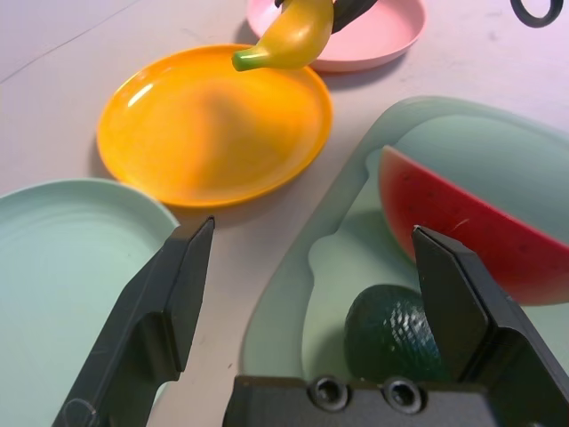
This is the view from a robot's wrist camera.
> camera to the spot at (x=251, y=205) distance pls
Tell me briefly.
Estimated at 0.27 metres.
> Depth-wise, the spot at (x=494, y=200) or the spot at (x=203, y=157): which comes first? Answer in a sentence.
The spot at (x=494, y=200) is nearer.
> Estimate depth: the spot at (x=22, y=22). Answer in a sentence.
It's 0.45 metres away.
> The spot at (x=390, y=274) closer than 0.1 metres to the lens? Return a boolean.
false
